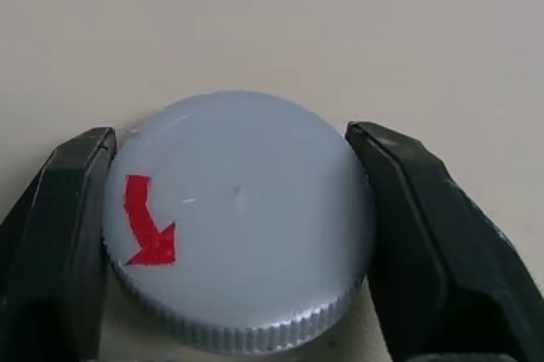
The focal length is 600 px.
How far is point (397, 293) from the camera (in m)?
0.092
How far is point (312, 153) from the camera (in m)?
0.108
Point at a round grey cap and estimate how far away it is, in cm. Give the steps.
Pixel: (239, 217)
Edges: (104, 222), (372, 222)
Size in the image = 372 − 104 = 268 px
Physical size ≈ 4.6 cm
Distance from the camera = focal length × physical size ÷ size in the image = 600 × 4.6 ÷ 268 = 10.3 cm
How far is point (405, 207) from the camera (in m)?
0.091
